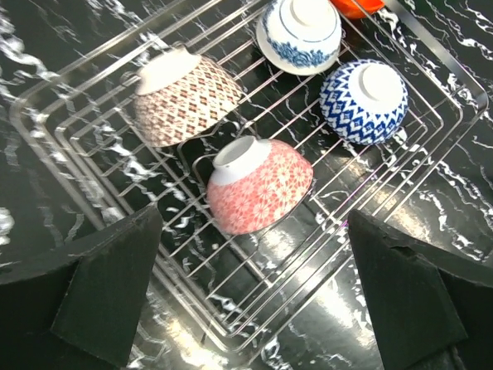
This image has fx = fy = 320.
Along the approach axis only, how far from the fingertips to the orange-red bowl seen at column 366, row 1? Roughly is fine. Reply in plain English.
15 inches forward.
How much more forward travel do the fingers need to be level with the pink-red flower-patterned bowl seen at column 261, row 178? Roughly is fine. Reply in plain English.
4 inches more.
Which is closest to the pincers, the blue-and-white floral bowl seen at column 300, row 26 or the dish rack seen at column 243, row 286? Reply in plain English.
The dish rack is closer.
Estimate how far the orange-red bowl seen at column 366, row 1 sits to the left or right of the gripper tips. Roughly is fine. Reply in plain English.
It's 6 inches to the right.
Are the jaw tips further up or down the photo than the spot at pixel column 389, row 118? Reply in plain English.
The jaw tips are further down in the photo.
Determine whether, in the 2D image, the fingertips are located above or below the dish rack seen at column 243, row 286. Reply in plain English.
In the 2D image, the fingertips are above the dish rack seen at column 243, row 286.
